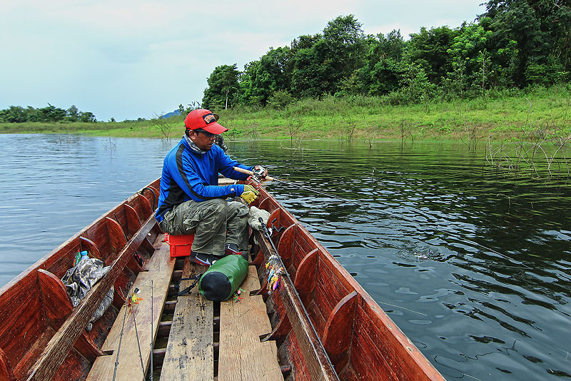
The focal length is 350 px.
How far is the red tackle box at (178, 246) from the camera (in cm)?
408.6
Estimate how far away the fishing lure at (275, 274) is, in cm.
307.4
